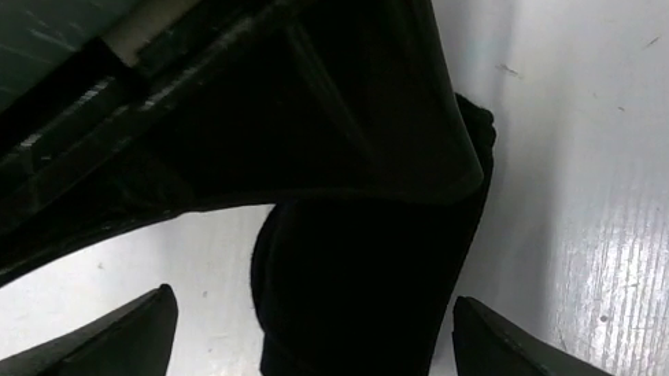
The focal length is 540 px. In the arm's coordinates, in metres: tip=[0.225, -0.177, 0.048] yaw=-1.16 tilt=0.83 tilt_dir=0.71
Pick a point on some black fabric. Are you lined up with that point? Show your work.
Black fabric: at (354, 276)
Where the gripper would land if lowered vertically: (334, 294)
Offset right in the image ~ 0.007 m
Offset up in the image ~ 0.006 m
Image right, in the arm's axes = (cos(yaw), sin(yaw)) = (cos(-1.16), sin(-1.16)) = (0.399, -0.917)
Image up, in the arm's axes = (-sin(yaw), cos(yaw)) = (0.917, 0.399)
Move = offset right * image right + offset up * image up = 0.007 * (0.399, -0.917) + 0.006 * (0.917, 0.399) = (0.008, -0.004) m
Target = tip + move = (0.225, -0.177) + (0.008, -0.004) = (0.233, -0.181) m
Length of the move = sqrt(0.008**2 + (-0.004)**2) = 0.009 m
Lined up (within 0.02 m)? 0.009 < 0.02, so yes
